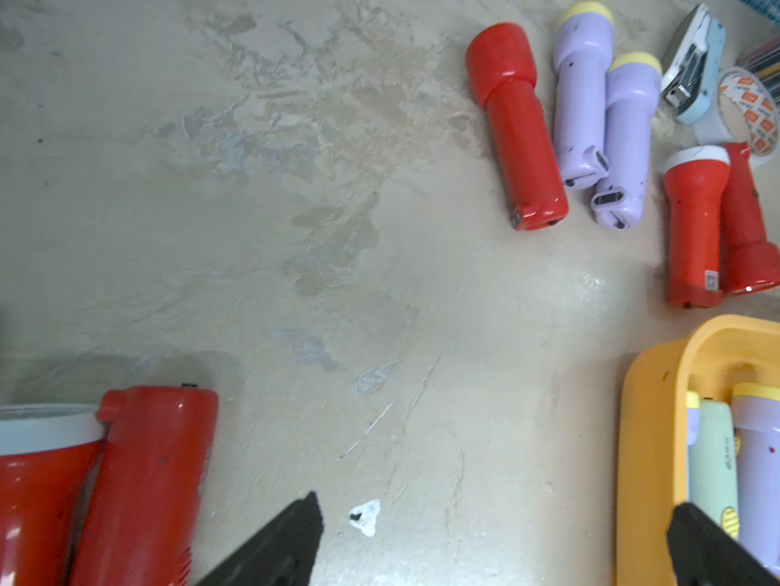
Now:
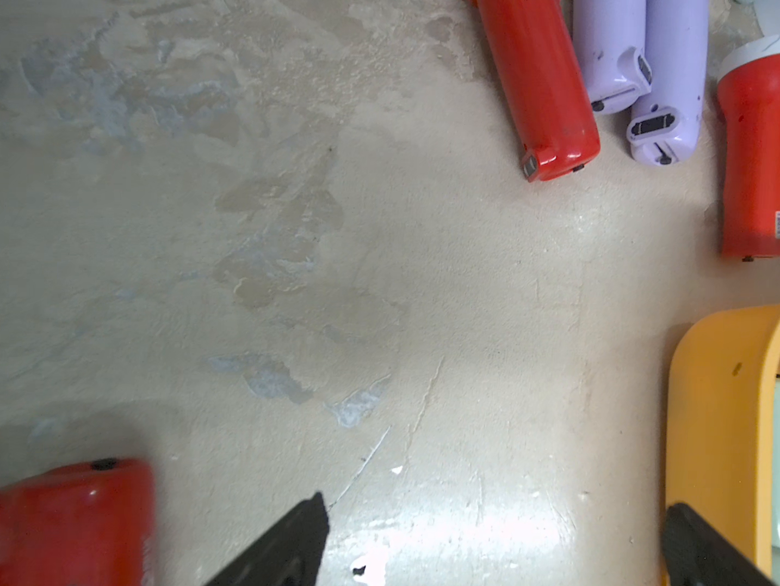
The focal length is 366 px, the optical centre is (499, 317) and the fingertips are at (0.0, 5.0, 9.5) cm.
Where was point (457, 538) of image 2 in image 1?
[438, 503]
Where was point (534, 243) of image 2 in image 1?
[518, 275]
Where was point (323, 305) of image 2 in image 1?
[356, 300]
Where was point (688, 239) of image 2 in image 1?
[640, 287]
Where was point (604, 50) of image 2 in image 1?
[573, 145]
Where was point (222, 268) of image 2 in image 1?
[288, 264]
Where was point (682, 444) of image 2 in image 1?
[628, 446]
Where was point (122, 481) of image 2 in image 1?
[199, 401]
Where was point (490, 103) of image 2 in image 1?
[491, 174]
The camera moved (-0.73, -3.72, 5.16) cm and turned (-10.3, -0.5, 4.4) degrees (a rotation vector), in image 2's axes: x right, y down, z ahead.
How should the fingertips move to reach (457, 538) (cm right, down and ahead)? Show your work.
Same point in image 1: (438, 503)
Lens distortion: small
With the camera's turn undone = (438, 503) rotated by (10.3, 0.5, -4.4) degrees = (456, 430)
Parallax in y = 430 − 538 = -108 px
Pixels from centre = 430 − 317 = 113 px
Depth = (focal length × move down − pixels from centre × move ahead) / parallax = (366 × (-3.72) − 113 × 5.16) / (-108) = (-1361.52 − 583.08) / (-108) = -1944.6 / (-108) = 18.0 cm
Right of the camera ≈ -2.1 cm
Down from the camera ≈ 10.2 cm
Offset = (right, down, depth) − fingertips = (-2.1, 10.2, 18.0) − (0.0, 5.0, 9.5) = (-2.1, 5.2, 8.5) cm
Between the fingers? no
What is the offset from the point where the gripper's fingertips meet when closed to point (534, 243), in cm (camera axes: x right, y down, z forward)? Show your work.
Same point in image 1: (518, 275)
Lens distortion: small
With the camera's turn undone = (518, 275) rotated by (10.3, 0.5, -4.4) degrees = (516, 205)
Parallax in y = 205 − 243 = -38 px
Pixels from centre = 205 − 317 = -112 px
Depth = (focal length × move down − pixels from centre × move ahead) / parallax = (366 × (-3.72) − (-112) × 5.16) / (-38) = (-1361.52 − (-577.92)) / (-38) = -783.6 / (-38) = 20.6 cm
Right of the camera ≈ 2.0 cm
Down from the camera ≈ -3.9 cm
Offset = (right, down, depth) − fingertips = (2.0, -3.9, 20.6) − (0.0, 5.0, 9.5) = (2.0, -8.9, 11.1) cm
Between the fingers? no
